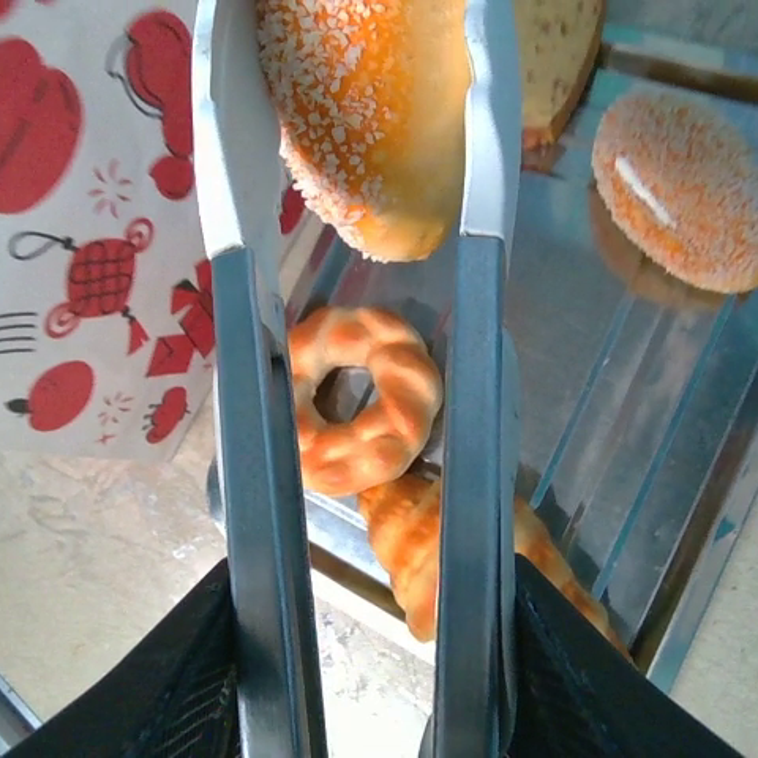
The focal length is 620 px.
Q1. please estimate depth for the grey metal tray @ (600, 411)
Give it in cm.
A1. About 32 centimetres.

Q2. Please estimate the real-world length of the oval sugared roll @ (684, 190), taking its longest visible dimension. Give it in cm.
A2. Looks like 11 centimetres.

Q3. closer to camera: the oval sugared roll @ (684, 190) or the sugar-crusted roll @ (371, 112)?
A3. Should be the sugar-crusted roll.

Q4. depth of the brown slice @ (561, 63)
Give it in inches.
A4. It's roughly 13 inches from the lens.

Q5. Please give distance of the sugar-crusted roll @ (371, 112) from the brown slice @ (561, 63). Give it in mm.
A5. Estimated: 251 millimetres.

